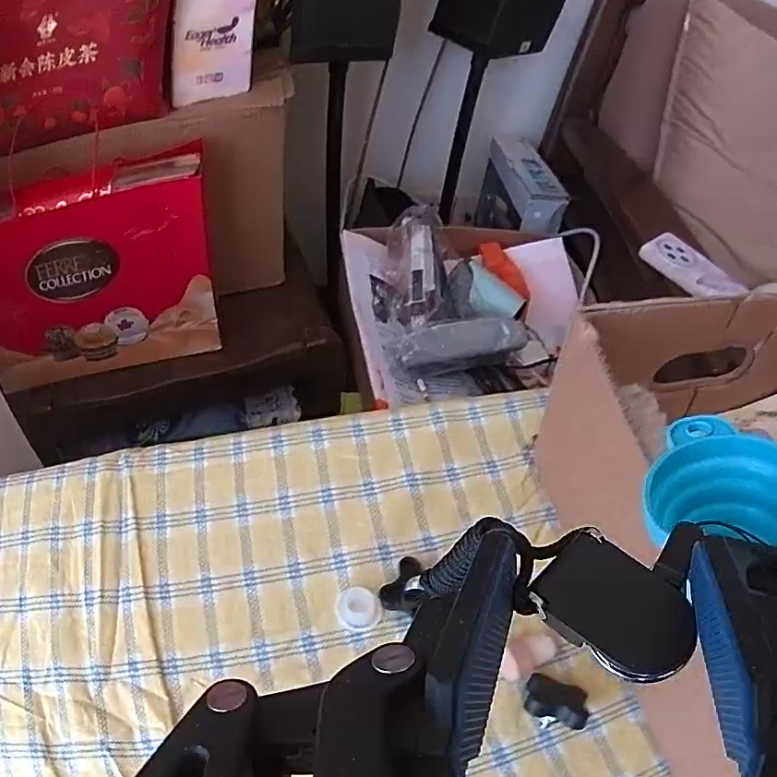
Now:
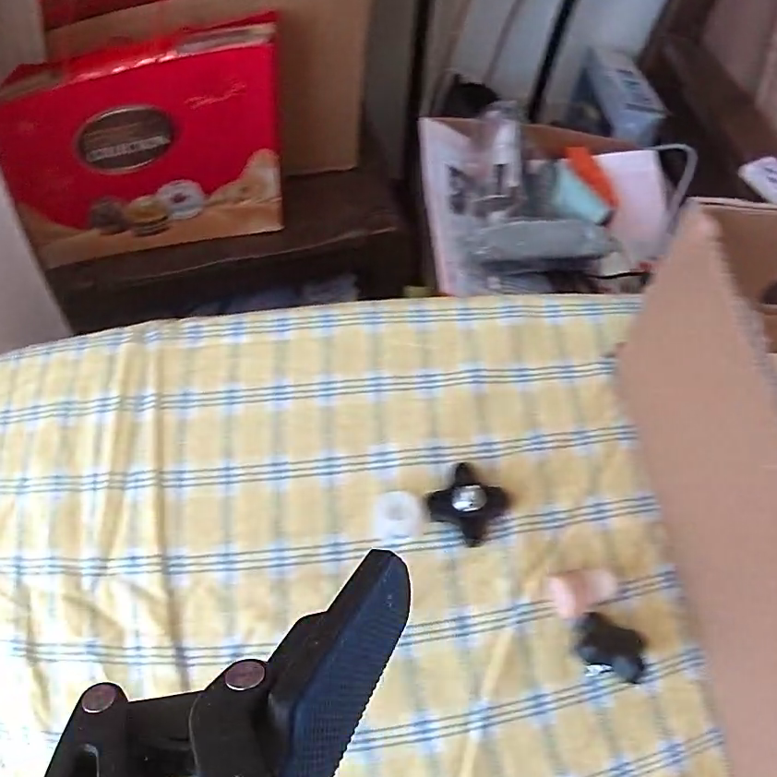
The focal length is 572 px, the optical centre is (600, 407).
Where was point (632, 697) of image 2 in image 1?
[581, 742]
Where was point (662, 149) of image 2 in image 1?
[568, 235]
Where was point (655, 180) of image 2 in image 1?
[565, 266]
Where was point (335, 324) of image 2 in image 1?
[285, 444]
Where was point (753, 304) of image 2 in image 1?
[647, 388]
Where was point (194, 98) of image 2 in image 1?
[132, 229]
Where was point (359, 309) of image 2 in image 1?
[304, 429]
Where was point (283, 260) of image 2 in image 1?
[226, 377]
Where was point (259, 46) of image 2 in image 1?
[188, 178]
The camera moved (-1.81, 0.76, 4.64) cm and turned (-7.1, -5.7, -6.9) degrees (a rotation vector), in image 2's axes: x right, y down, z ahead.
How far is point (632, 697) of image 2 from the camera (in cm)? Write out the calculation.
Match in image 1: (581, 742)
Lens distortion: too large to triangulate
Depth ≈ 26.3 cm
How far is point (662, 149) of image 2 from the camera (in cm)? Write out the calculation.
Match in image 1: (568, 235)
Lens distortion: too large to triangulate
Depth ≈ 79.7 cm
